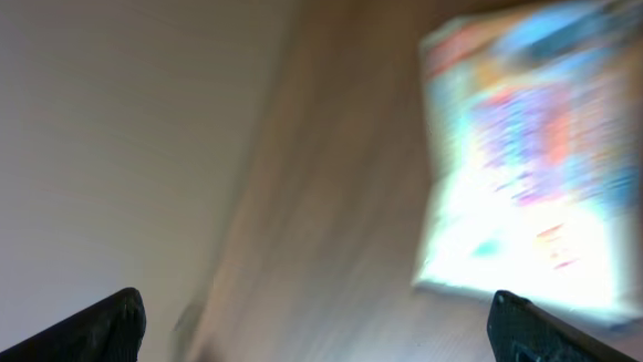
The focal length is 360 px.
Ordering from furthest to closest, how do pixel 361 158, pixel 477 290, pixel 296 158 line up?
pixel 296 158
pixel 361 158
pixel 477 290

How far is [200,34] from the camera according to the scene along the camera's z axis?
437 millimetres

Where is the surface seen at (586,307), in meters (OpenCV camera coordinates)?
(0.181, 0.086, 0.247)

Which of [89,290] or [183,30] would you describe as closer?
[183,30]

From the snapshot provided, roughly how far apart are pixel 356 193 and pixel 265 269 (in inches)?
7.60

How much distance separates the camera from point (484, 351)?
29.2 cm

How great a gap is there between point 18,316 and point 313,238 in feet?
1.276

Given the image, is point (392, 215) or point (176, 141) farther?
point (176, 141)

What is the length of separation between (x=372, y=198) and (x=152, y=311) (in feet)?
1.417

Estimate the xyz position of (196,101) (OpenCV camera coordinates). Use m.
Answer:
(-0.166, -0.106, 0.472)

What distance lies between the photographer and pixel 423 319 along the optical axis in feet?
1.087

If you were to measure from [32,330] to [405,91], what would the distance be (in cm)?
55.8

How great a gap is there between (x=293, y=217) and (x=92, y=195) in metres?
0.253

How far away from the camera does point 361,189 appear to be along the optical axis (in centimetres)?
39.1

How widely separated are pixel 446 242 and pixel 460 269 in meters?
0.025

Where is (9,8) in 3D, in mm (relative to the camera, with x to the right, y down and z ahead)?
(-287, -159, 321)

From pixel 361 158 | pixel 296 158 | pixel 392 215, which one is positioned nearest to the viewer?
pixel 392 215

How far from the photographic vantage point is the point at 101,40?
0.375m

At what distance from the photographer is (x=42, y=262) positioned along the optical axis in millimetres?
439

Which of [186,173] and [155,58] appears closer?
[155,58]

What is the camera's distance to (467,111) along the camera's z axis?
31.2cm

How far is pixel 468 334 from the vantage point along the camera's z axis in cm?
30.2

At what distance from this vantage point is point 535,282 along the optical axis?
0.269 meters
